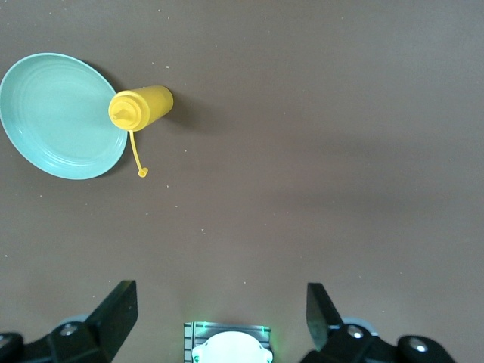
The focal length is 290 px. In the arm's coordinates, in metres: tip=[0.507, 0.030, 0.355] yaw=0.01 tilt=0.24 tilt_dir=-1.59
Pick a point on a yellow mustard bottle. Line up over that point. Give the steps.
Yellow mustard bottle: at (140, 108)
Spot straight below the gripper: (236, 144)
Gap right in the image: about -0.107 m
Gap up in the image: about 0.077 m
Image right, in the arm's axes = (cos(yaw), sin(yaw)) = (cos(0.01), sin(0.01)) = (1.000, 0.010)
Image up, in the arm's axes = (-sin(yaw), cos(yaw)) = (-0.010, 1.000)
Move = gap right * image right + gap up * image up = -0.107 * (1.000, 0.010) + 0.077 * (-0.010, 1.000) = (-0.108, 0.076) m
Target = tip + move = (0.507, 0.030) + (-0.108, 0.076) = (0.399, 0.106) m
Length of the move = sqrt((-0.108)^2 + 0.076^2) = 0.132 m
Lined up before moving (within 0.02 m)? 0.132 >= 0.02, so no
